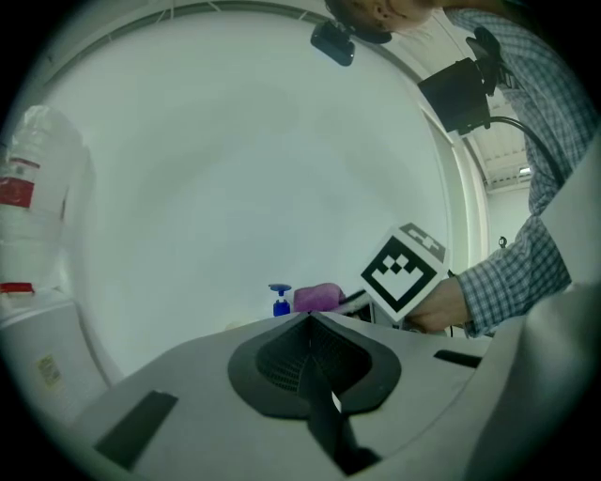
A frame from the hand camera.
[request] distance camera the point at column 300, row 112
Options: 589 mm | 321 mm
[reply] 321 mm
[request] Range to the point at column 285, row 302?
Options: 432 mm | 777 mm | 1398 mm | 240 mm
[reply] 240 mm
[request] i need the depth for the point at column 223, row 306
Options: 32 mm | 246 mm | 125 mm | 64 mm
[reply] 246 mm
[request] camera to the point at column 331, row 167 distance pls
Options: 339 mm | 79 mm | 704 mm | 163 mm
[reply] 339 mm
